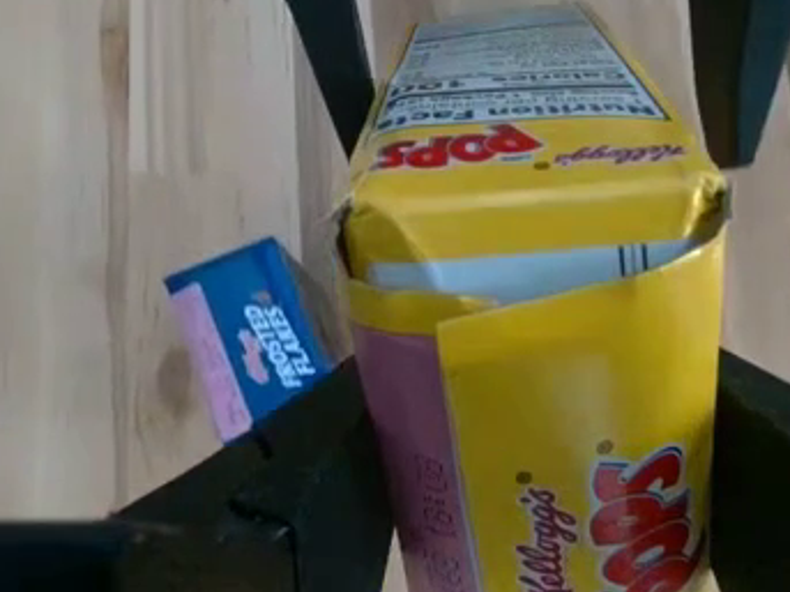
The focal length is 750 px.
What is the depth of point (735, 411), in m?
0.082
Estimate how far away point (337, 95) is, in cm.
12.4
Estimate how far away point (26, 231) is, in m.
0.382
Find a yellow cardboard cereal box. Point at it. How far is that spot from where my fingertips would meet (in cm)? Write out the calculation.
Where the fingertips would meet: at (547, 363), depth ≈ 10.9 cm
Yellow cardboard cereal box: at (542, 328), depth ≈ 6.9 cm
Ahead = object depth − fingertip depth = 6.9 − 10.9 = -4.0 cm
Right of the fingertips ≈ -0.4 cm
Down from the fingertips ≈ -1.0 cm
Distance = √(ahead² + right² + down²) = √((-4.0)² + (-0.4)² + (-1.0)²) = 4.1 cm
